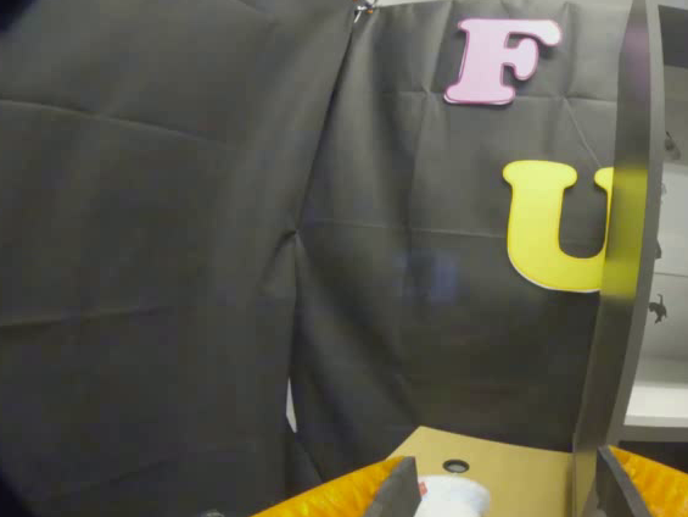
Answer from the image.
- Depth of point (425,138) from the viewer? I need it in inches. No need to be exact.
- Somewhere near 37 inches.
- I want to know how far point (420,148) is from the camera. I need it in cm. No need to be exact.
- Looks like 95 centimeters.
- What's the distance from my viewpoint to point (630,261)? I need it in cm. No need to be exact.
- That's 35 centimeters.
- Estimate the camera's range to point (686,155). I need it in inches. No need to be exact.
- Around 19 inches.
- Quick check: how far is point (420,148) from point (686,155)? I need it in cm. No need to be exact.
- About 63 centimeters, straight-line.
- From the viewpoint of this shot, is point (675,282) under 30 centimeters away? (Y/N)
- N.
